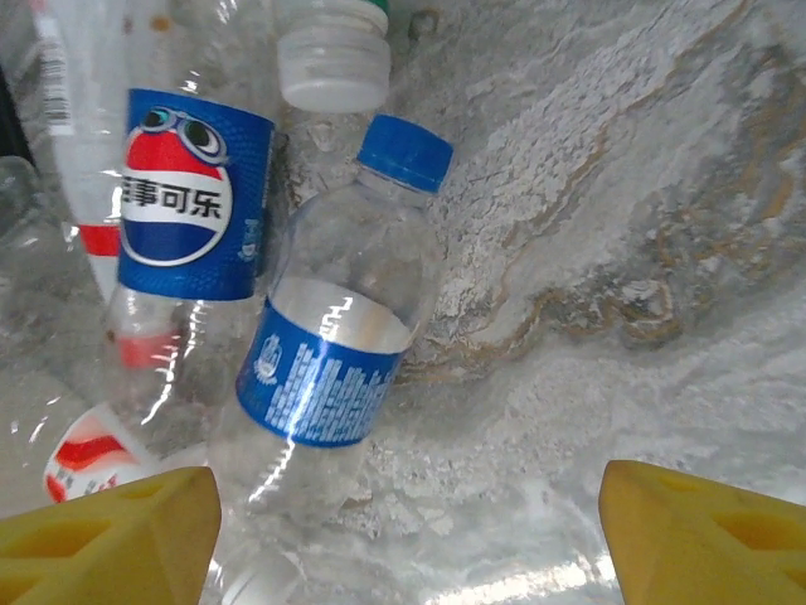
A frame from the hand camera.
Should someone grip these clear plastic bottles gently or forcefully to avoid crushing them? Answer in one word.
Gently
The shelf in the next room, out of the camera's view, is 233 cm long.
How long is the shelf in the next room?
233 cm long
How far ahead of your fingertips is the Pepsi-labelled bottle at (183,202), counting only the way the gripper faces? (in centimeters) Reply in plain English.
Roughly 11.7 cm.
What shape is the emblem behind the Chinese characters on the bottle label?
The emblem is a circle.
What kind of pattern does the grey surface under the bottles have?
It has a marble-like pattern with brownish veins running through the grey.
